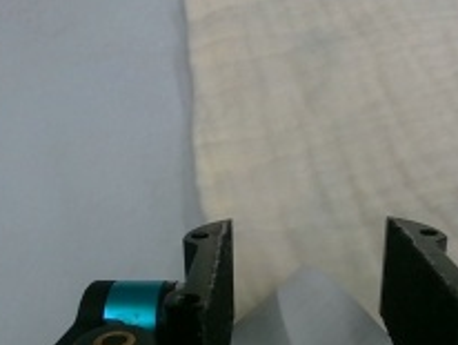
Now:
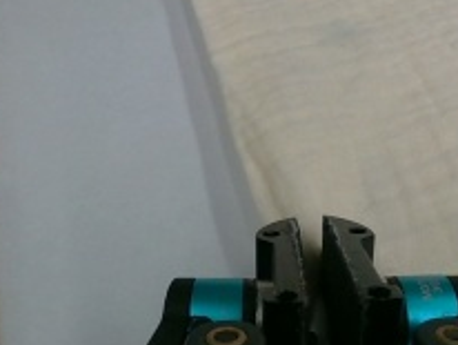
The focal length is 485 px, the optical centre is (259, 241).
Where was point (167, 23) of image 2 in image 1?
[30, 106]
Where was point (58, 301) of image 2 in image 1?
out of view
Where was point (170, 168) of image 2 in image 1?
[22, 274]
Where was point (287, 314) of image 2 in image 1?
on the gripper
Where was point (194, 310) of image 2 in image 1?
on the gripper
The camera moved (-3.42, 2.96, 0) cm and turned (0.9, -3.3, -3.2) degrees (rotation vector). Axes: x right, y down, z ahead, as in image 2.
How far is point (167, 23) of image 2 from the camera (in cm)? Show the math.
Match in image 1: (30, 106)
Lens distortion: small
Corrected for the turn = (30, 106) rotated by (-0.9, 3.3, 3.2) degrees = (72, 106)
Parallax in x = 72 - 167 = -95 px
Pixels from centre = 72 - 259 = -187 px
Depth = (focal length * move right - pixels from centre * move ahead) / parallax = (485 * (-3.42) - (-187) * 0) / (-95) = (-1658.7 - 0) / (-95) = -1658.7 / (-95) = 17.5 cm
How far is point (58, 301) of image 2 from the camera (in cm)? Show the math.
Match in image 1: out of view, so can't triangulate
Depth: about 12.7 cm
